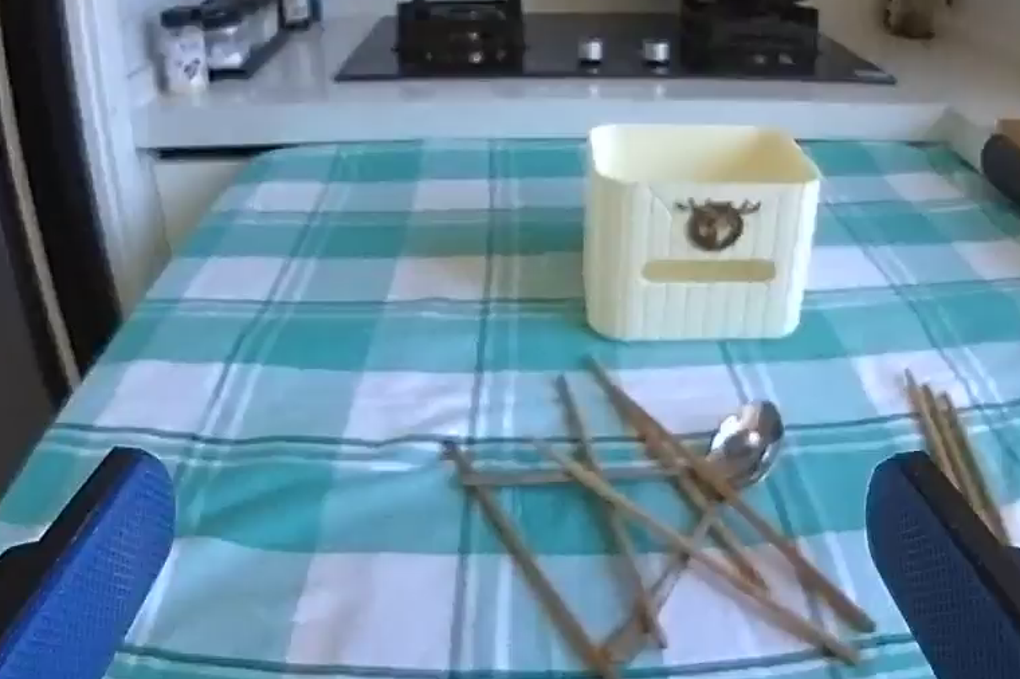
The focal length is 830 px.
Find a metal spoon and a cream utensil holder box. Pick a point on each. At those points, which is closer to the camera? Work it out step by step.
Metal spoon: at (749, 438), depth ≈ 45.1 cm
Cream utensil holder box: at (697, 220), depth ≈ 54.7 cm
Depths: 45.1 < 54.7
Closer to the camera: metal spoon
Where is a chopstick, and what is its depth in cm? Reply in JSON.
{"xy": [592, 656], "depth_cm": 34.3}
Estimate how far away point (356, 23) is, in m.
1.385
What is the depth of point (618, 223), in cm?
55.6
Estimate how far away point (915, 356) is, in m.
0.560
